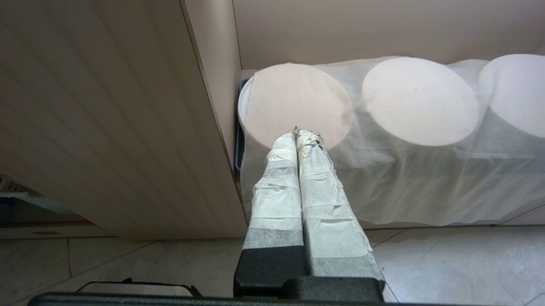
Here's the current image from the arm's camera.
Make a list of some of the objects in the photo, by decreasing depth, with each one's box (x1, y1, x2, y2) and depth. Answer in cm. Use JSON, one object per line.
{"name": "white round lid", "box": [479, 54, 545, 138], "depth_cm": 59.6}
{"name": "white round lid", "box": [245, 63, 354, 147], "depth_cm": 59.1}
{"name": "white round lid", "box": [238, 76, 253, 132], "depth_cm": 57.8}
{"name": "white round lid", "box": [362, 57, 479, 146], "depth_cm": 57.2}
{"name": "blue plastic tray", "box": [235, 79, 249, 172], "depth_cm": 56.9}
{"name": "translucent white cloth", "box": [241, 57, 545, 226], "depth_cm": 56.5}
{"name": "beige wooden cabinet", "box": [0, 0, 247, 239], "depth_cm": 35.2}

